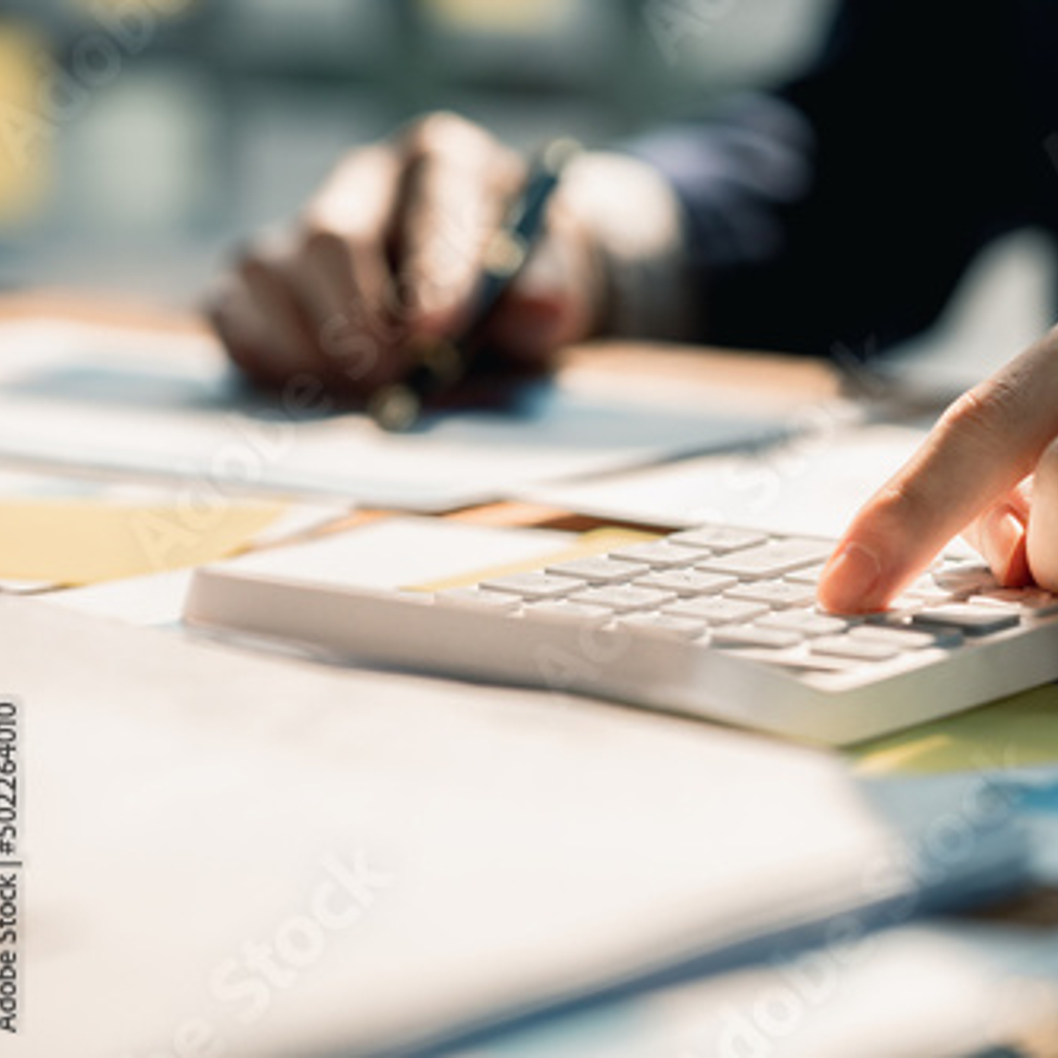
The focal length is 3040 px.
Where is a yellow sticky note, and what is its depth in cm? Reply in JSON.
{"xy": [1018, 736], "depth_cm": 48.4}
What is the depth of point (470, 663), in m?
0.510
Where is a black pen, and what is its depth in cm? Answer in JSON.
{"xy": [489, 296], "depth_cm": 80.0}
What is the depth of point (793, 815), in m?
0.451
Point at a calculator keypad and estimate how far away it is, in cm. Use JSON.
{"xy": [755, 603], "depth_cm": 51.3}
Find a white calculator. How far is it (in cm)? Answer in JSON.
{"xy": [698, 631], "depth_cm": 49.9}
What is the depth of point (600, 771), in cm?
46.8
